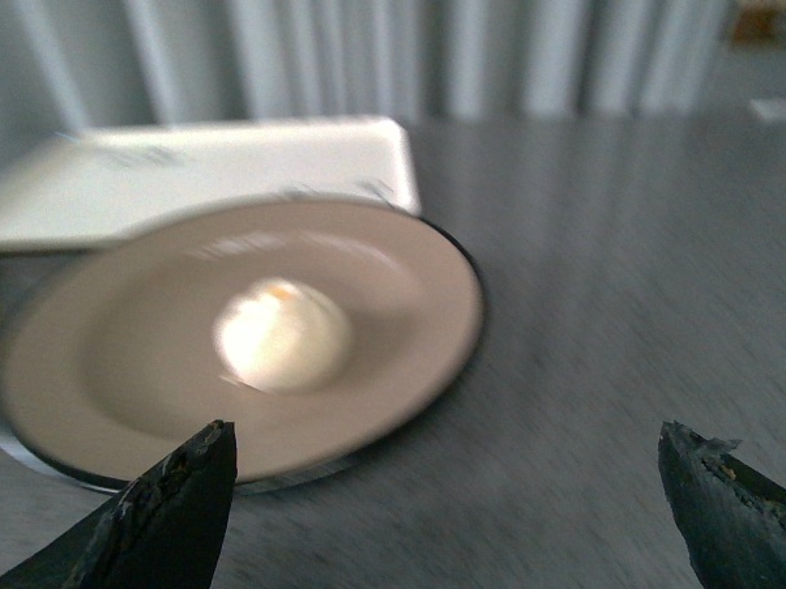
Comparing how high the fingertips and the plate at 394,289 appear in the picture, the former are lower.
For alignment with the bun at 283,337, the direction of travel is left.
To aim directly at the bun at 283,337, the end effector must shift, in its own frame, down.
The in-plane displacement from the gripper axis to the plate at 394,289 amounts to 0.9 centimetres left and 5.3 centimetres down.
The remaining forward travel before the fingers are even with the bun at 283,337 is 10.8 centimetres.
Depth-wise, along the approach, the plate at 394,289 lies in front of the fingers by 16.9 centimetres.
